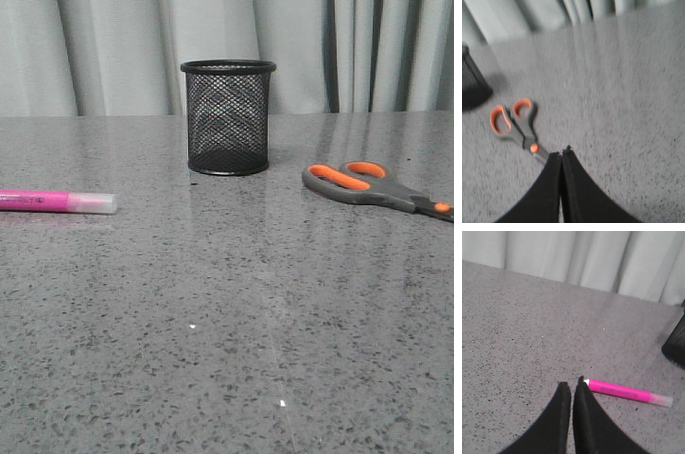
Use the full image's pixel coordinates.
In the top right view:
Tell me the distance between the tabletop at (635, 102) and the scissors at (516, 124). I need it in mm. Best guess: 172 mm.
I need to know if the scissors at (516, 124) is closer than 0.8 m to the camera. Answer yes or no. yes
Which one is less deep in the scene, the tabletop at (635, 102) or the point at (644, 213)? That would be the point at (644, 213).
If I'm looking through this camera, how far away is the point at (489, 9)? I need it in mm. I'd say 563 mm.
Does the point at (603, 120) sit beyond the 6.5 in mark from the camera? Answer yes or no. yes
